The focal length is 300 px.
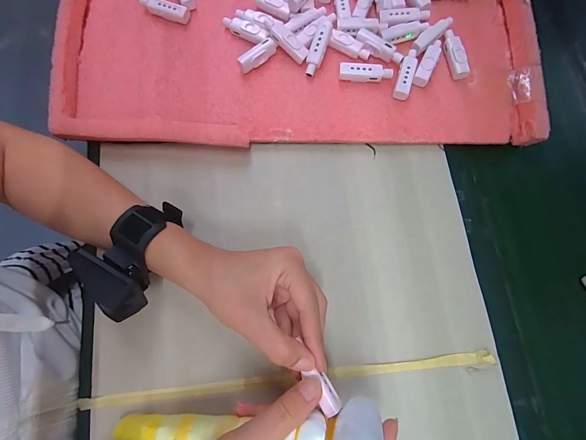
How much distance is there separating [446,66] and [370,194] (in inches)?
6.55

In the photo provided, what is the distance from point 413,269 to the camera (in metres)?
0.297

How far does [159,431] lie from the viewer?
0.231 m

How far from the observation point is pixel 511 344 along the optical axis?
0.281 meters

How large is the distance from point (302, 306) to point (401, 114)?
0.228 m

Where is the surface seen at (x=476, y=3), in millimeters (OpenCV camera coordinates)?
(215, -254, 346)

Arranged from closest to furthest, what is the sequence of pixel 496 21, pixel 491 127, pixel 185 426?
pixel 185 426, pixel 491 127, pixel 496 21

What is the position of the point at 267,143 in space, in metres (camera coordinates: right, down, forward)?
(-0.028, -0.082, 0.320)

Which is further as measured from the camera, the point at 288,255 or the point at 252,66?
the point at 252,66

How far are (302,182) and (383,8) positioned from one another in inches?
8.53

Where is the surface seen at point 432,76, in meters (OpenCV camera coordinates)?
(0.151, -0.156, 0.320)

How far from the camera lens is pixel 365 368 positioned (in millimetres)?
272

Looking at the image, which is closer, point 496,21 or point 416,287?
point 416,287

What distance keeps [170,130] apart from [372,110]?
0.210 metres

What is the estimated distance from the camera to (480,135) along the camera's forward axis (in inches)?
12.23

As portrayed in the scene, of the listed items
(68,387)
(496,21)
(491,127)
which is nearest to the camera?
(68,387)

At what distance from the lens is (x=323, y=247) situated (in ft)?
0.992

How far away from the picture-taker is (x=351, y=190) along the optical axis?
0.315 metres

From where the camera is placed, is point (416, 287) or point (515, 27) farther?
point (515, 27)

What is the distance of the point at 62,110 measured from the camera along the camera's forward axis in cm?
30.0

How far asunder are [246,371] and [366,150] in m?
0.252

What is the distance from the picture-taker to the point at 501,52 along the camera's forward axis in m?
0.334

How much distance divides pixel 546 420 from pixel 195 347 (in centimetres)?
32.0
